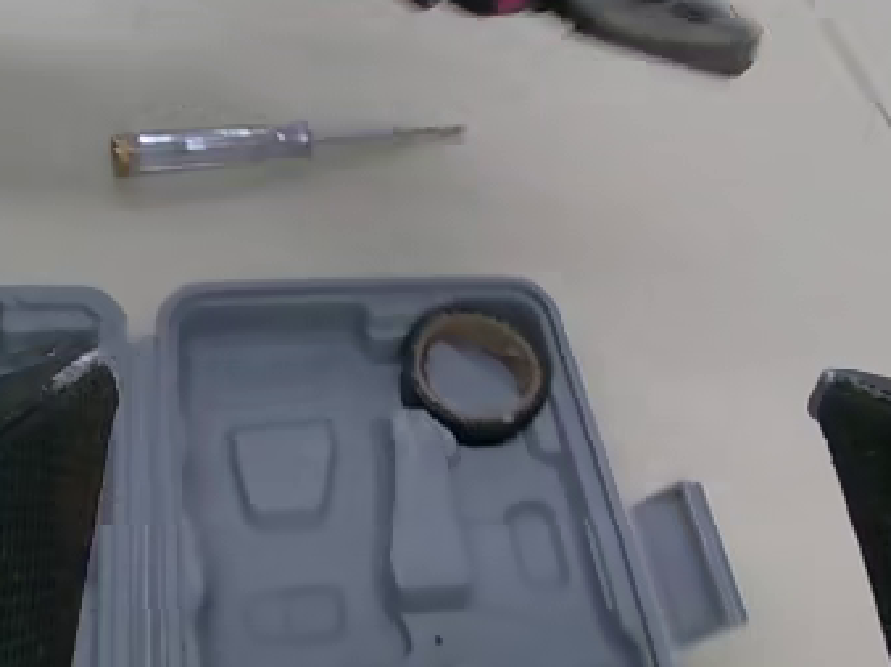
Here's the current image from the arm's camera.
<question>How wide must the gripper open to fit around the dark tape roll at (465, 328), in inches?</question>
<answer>My estimate is 1.7 inches.</answer>
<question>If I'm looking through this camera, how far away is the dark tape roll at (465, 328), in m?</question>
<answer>0.309 meters or so.</answer>
